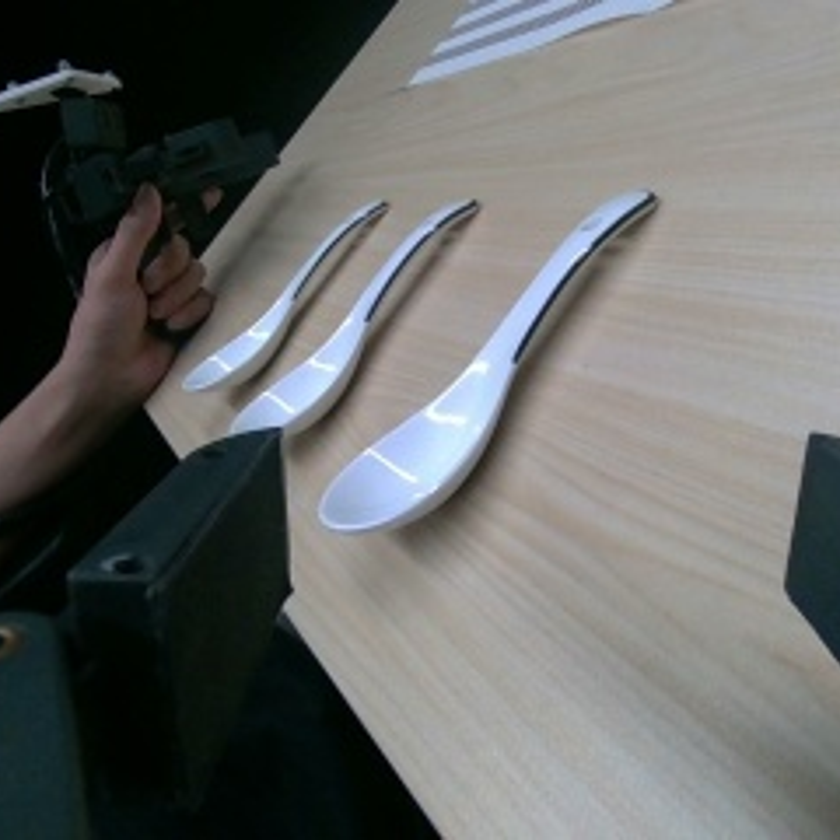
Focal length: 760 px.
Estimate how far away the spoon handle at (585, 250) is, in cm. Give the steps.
Physical size ≈ 6.9 cm
Endpoints: (490, 361), (638, 189)
Apparent size = √((638 − 490)² + (361 − 189)²) = 227 px
Depth = focal length × physical size / apparent size = 760 × 6.9 / 227 = 23.1 cm
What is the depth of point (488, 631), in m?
0.176
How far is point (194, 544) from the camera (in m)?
0.071
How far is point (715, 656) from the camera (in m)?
0.135
